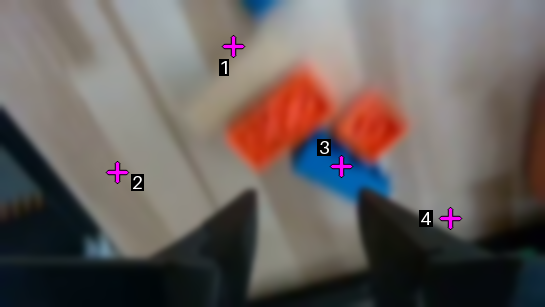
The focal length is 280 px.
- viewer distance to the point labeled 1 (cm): 16.9
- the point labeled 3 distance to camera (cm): 17.6
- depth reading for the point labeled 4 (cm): 22.5
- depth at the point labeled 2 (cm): 21.2
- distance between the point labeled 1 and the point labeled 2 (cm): 13.2
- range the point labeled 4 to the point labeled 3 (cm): 12.1
